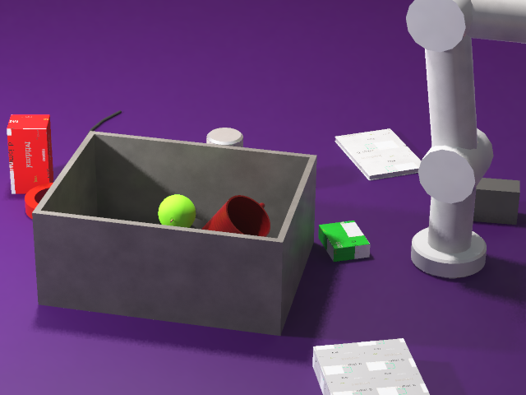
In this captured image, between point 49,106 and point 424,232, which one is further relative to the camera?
point 49,106

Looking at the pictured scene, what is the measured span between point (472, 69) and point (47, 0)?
1.510 m

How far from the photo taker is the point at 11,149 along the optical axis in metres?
2.708

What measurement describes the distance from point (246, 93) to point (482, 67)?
0.541 metres

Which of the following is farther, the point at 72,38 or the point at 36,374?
the point at 72,38

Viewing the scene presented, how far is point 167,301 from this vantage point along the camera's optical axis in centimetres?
237.0

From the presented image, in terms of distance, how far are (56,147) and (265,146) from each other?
1.337ft

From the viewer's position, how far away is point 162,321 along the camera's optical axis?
2.387 m

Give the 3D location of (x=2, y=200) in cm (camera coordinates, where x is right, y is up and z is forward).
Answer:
(-47.6, -0.5, 273.0)

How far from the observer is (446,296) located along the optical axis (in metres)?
2.465

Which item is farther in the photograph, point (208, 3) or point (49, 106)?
point (208, 3)

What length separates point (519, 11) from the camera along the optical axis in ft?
7.698

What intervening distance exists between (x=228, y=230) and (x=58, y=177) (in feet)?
0.963

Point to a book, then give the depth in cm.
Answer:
(379, 154), 289.3 cm

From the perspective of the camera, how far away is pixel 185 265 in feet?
7.646

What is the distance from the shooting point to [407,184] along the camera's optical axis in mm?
2807

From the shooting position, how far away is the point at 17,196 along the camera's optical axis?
2.745 meters

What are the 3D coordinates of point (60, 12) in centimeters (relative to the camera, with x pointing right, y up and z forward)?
(-47.9, 43.6, 354.1)
